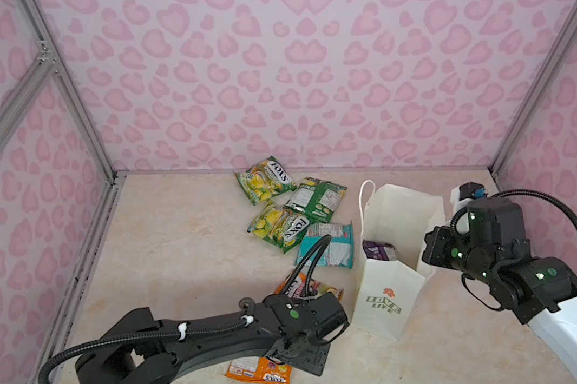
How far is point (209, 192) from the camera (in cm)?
118.4
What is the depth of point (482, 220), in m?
0.56
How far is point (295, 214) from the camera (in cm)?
107.6
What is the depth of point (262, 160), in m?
1.22
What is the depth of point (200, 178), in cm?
122.1
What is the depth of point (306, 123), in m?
1.14
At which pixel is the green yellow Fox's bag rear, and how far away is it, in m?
(278, 225), 1.053 m
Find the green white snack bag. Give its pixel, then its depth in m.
(320, 201), 1.120 m
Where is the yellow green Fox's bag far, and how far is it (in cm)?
(266, 179), 116.8 cm
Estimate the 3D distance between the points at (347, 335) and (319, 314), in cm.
29.3
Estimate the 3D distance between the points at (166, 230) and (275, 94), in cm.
46.6
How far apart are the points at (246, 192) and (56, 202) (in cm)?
48.3
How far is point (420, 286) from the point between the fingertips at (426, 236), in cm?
10.4
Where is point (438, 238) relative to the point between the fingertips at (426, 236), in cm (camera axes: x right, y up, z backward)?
-1.9, 0.6, 10.7
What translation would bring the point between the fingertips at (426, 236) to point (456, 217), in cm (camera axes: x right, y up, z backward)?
0.0, 4.1, 13.2
